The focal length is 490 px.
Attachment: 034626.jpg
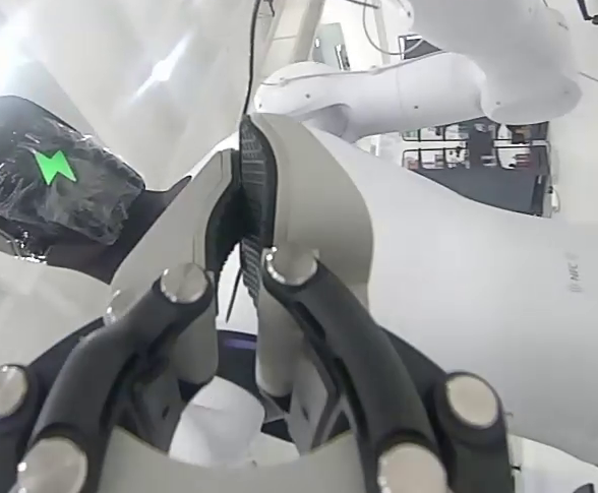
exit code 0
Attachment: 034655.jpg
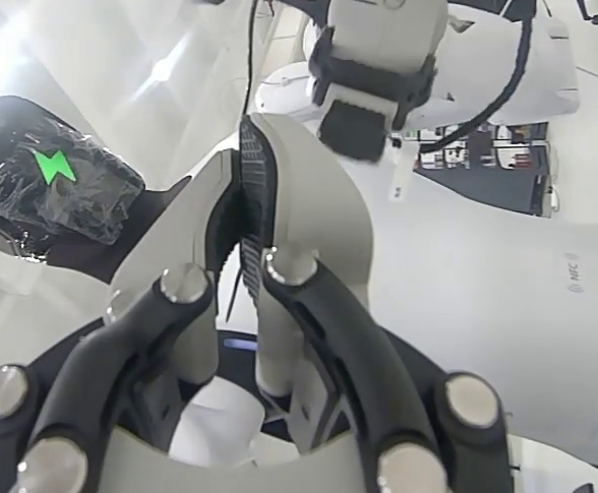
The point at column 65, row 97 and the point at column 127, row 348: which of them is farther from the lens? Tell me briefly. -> The point at column 65, row 97 is further away.
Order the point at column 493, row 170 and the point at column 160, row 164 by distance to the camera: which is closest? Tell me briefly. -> Going with the point at column 493, row 170.
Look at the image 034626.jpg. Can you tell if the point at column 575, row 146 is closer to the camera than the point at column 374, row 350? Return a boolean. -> False
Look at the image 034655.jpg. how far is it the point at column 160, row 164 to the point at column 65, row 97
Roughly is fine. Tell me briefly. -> Estimated: 1.2 metres.
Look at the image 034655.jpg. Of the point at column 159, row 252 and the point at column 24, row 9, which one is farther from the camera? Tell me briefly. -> The point at column 24, row 9 lies farther out.
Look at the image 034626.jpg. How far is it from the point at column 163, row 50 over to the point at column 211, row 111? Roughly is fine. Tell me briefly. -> It comes to 1.0 metres.
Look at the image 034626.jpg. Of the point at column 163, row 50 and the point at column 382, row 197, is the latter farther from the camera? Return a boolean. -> False
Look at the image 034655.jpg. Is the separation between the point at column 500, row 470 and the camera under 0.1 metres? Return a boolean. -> True
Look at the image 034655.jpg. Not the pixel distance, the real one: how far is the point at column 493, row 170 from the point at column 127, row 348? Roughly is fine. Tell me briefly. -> Approximately 3.7 metres.
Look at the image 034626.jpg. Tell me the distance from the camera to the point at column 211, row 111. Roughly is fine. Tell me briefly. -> Around 5.4 metres.
